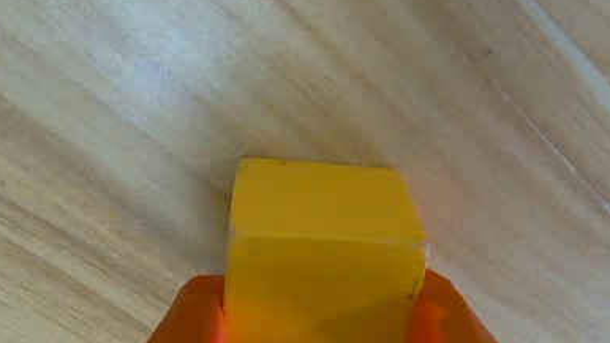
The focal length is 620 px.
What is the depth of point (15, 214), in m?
0.155
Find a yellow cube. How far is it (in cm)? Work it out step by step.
Location: (326, 263)
Endpoints: (226, 274), (421, 287)
Size in pixels = sqrt((421 - 226)**2 + (287 - 274)**2) = 195 px
Actual size ~ 3.9 cm
Distance = focal length * actual size / size in pixels = 620 * 3.9 / 195 = 12.4 cm
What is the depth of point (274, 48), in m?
0.136
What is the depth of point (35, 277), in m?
0.164
